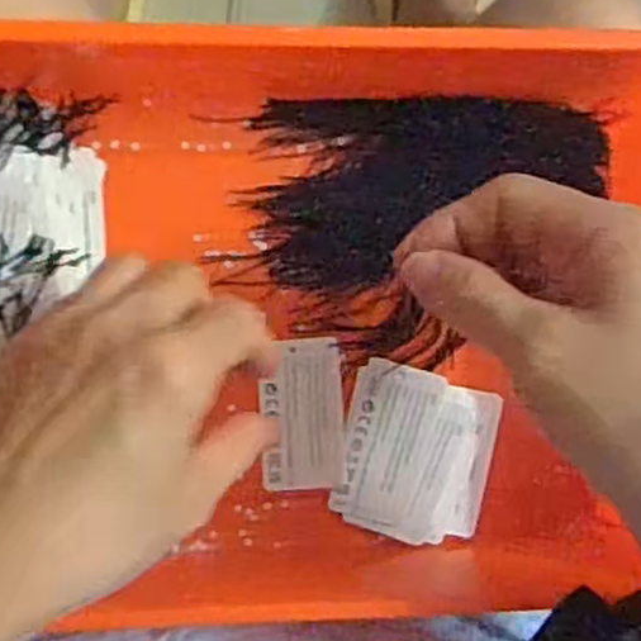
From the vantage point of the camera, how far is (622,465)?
0.256 meters

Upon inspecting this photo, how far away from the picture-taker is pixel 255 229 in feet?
1.263

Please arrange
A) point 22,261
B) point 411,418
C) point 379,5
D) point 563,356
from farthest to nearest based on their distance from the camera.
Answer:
point 379,5 > point 411,418 > point 22,261 > point 563,356

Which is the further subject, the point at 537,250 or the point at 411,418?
the point at 411,418

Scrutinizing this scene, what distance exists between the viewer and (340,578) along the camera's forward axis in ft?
1.252

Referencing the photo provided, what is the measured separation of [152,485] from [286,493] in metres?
0.133

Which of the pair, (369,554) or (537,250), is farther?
(369,554)

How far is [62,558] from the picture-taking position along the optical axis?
243mm

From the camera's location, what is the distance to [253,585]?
380mm

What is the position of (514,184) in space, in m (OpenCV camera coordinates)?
(0.060, -0.042, 0.285)

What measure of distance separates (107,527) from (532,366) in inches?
5.22

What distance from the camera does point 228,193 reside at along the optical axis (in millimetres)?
383

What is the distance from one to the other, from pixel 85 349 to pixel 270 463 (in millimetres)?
143

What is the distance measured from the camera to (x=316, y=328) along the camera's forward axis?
387 mm

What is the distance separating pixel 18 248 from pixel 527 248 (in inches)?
7.55

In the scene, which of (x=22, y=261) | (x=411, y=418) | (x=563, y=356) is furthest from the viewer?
(x=411, y=418)

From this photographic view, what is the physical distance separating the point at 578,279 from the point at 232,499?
0.608ft

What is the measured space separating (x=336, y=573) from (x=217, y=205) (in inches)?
6.56

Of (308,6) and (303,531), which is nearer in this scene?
(303,531)

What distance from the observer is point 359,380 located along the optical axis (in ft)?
1.265

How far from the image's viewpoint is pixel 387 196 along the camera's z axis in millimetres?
385

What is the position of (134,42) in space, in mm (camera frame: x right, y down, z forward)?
(-74, -110, 369)

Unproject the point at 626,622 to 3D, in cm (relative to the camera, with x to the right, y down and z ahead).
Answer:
(9.9, 9.8, 28.1)
